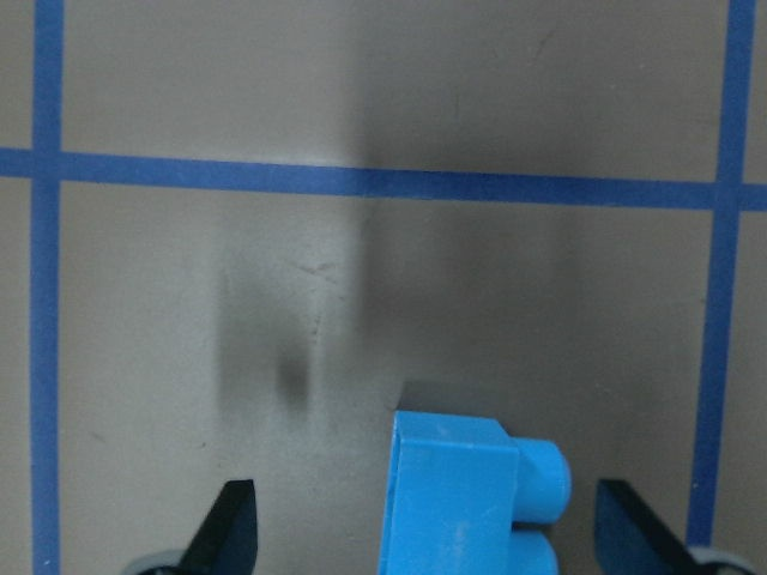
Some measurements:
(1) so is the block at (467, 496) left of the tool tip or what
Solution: no
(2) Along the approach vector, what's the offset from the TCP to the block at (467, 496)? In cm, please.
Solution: Around 1.2 centimetres to go.
